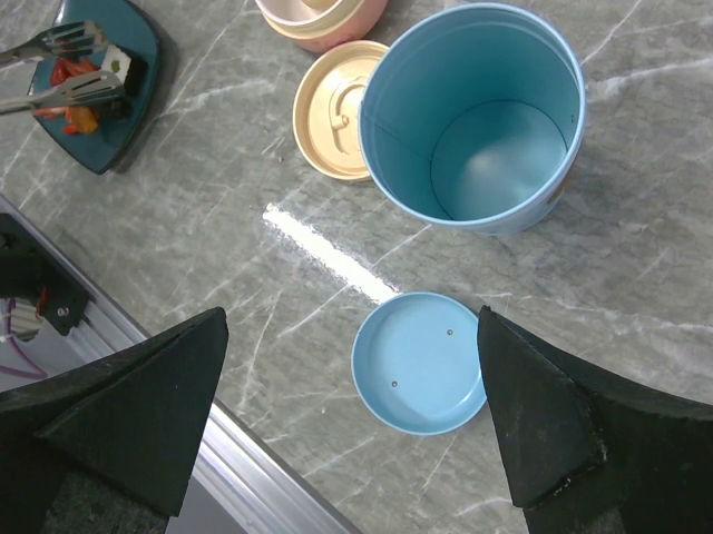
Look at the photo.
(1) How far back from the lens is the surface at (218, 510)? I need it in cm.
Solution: About 47.3 cm from the camera.
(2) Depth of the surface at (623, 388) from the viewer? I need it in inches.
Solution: I'd say 3.1 in.
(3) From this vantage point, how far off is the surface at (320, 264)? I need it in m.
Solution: Somewhere near 0.413 m.
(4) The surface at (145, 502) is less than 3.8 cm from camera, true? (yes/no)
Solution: No
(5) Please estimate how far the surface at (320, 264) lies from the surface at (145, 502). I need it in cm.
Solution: Best guess: 32.2 cm.
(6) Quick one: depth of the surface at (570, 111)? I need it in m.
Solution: 0.238 m.
